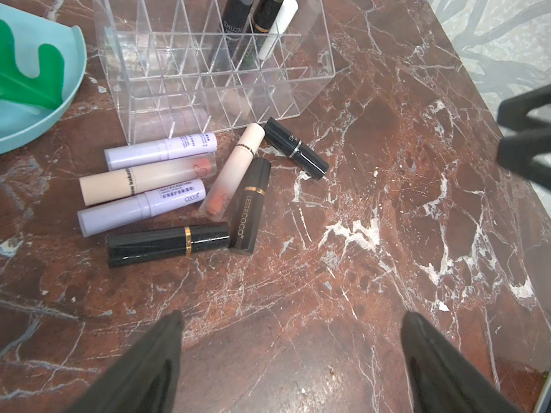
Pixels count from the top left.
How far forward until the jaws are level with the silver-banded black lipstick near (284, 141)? The silver-banded black lipstick near (284, 141) is 19.5 centimetres ahead.
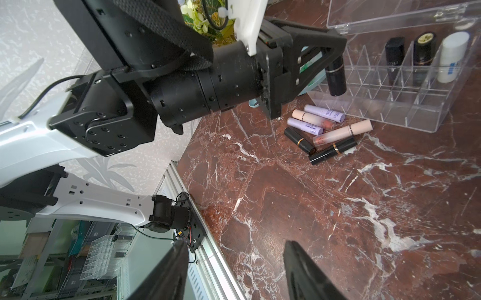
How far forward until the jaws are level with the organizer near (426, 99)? The organizer near (426, 99) is 19.4 centimetres ahead.
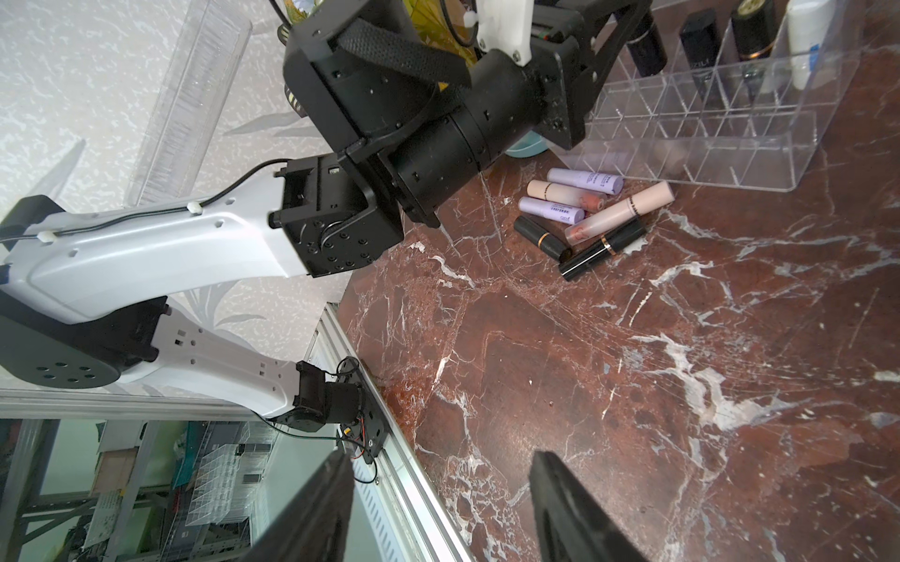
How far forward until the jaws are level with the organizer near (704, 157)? The organizer near (704, 157) is 21.8 centimetres ahead.
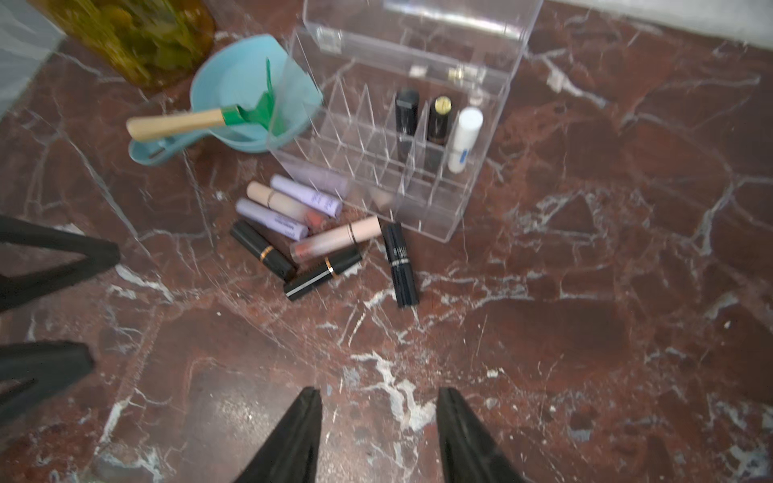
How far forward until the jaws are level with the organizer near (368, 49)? The organizer near (368, 49) is 20.0 centimetres ahead.
